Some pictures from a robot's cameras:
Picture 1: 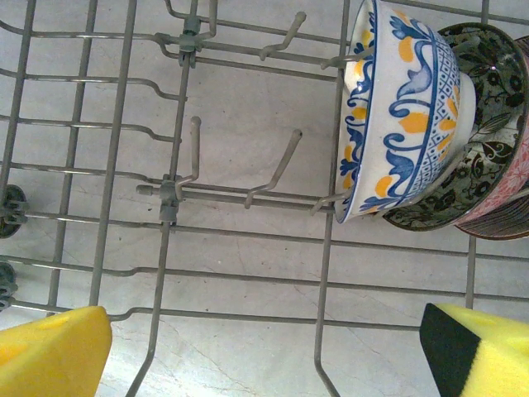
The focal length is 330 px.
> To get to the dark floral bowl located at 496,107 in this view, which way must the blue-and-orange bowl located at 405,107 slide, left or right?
right
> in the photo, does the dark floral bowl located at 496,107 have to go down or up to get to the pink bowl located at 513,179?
down
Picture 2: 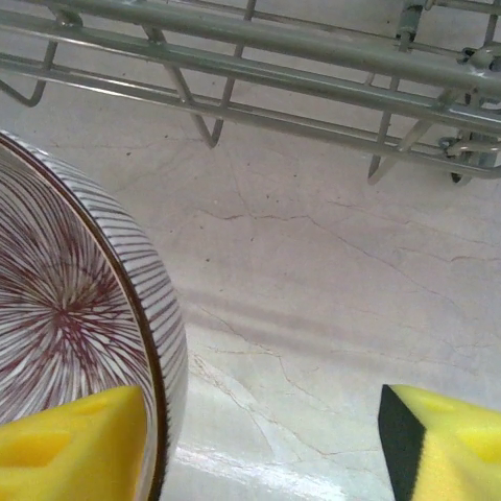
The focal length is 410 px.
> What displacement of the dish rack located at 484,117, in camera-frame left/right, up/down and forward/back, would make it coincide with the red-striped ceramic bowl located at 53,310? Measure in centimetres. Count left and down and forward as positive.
+13.7, +6.0, +1.3
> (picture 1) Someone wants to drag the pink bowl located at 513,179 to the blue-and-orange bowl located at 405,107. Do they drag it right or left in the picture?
left
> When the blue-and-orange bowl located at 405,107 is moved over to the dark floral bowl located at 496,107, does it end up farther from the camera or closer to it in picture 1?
farther
